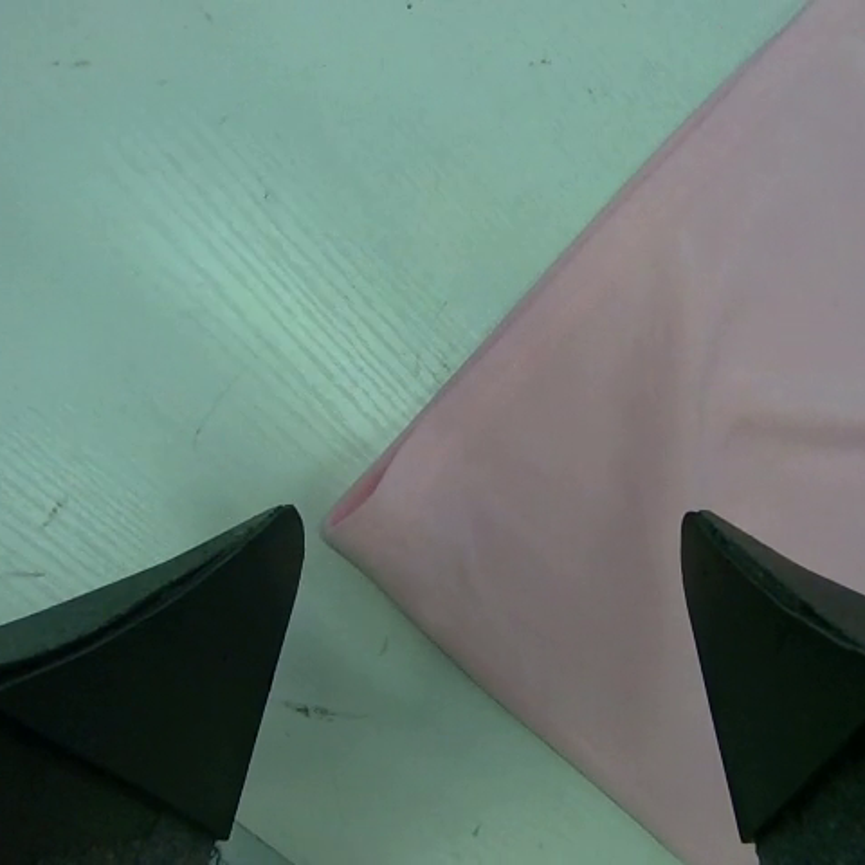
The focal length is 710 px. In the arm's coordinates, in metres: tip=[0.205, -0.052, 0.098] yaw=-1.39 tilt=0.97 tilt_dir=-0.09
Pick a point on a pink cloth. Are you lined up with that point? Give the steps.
Pink cloth: pixel (819, 334)
Where the gripper would land if lowered straight down: (409, 501)
Error right in the image ≈ 0.162 m
Error up in the image ≈ 0.066 m
Image right, in the arm's axes = (cos(yaw), sin(yaw)) = (cos(-1.39), sin(-1.39)) = (0.180, -0.984)
Image up, in the arm's axes = (-sin(yaw), cos(yaw)) = (0.984, 0.180)
Move = error right × image right + error up × image up = 0.162 × (0.180, -0.984) + 0.066 × (0.984, 0.180) = (0.094, -0.148) m
Target = tip + move = (0.205, -0.052) + (0.094, -0.148) = (0.299, -0.200) m
Length of the move = √(0.094² + (-0.148)²) = 0.175 m
Lined up (within 0.02 m)? 0.175 ≥ 0.02, so no
